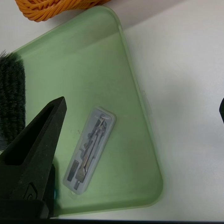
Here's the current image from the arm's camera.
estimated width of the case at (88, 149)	0.038 metres
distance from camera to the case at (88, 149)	0.276 metres
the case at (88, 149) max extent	0.126 metres
